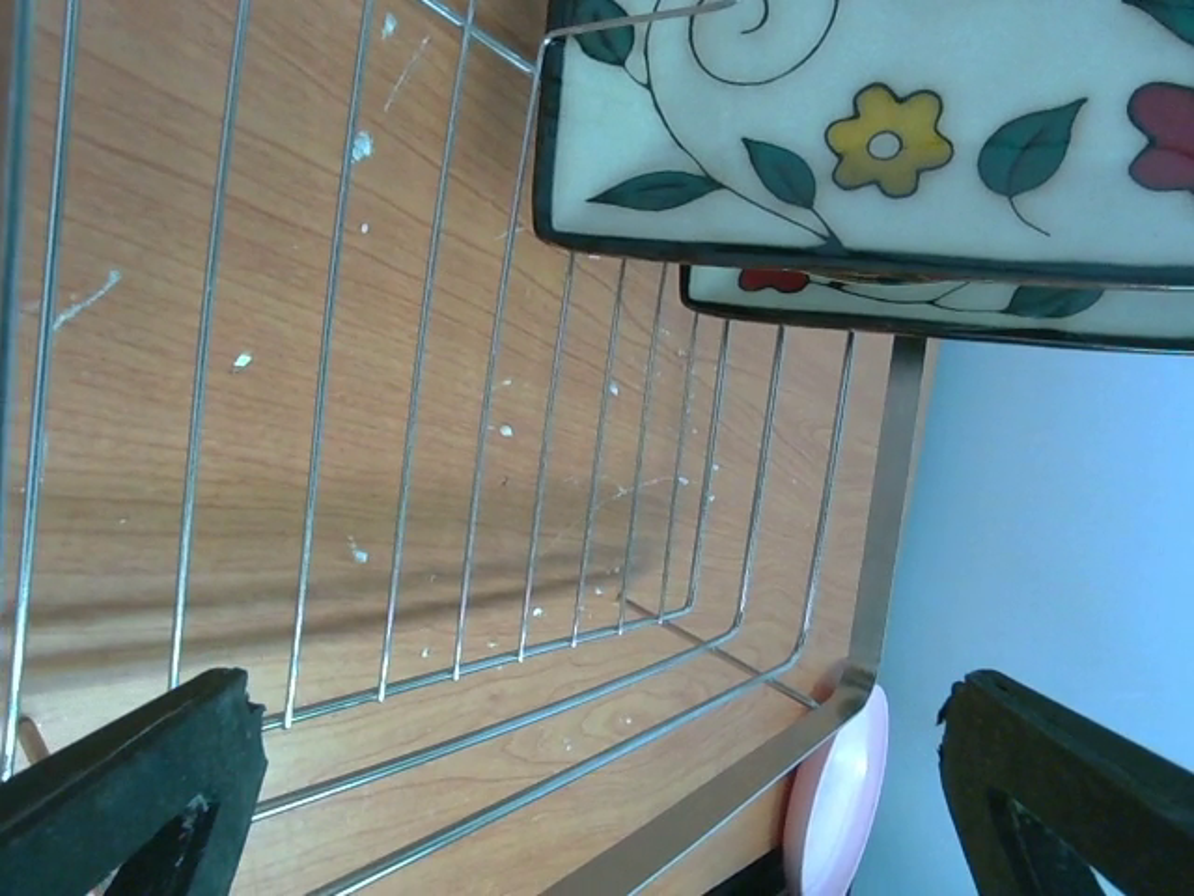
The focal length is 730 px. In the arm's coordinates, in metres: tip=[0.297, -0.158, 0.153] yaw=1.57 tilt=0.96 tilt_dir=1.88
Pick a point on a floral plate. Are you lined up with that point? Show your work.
Floral plate: at (905, 139)
Where the gripper would land if lowered straight down: (142, 532)
Error right in the picture: about 0.156 m
Error up in the picture: about 0.099 m
Picture right, in the arm's axes = (cos(yaw), sin(yaw)) = (cos(1.57), sin(1.57)) = (0.001, 1.000)
Picture up, in the arm's axes = (-sin(yaw), cos(yaw)) = (-1.000, 0.001)
Move = error right * picture right + error up * picture up = 0.156 * (0.001, 1.000) + 0.099 * (-1.000, 0.001) = (-0.099, 0.156) m
Target = tip + move = (0.297, -0.158) + (-0.099, 0.156) = (0.198, -0.002) m
Distance to move = sqrt((-0.099)^2 + 0.156^2) = 0.185 m
Lined up (within 0.02 m)? 0.185 >= 0.02, so no
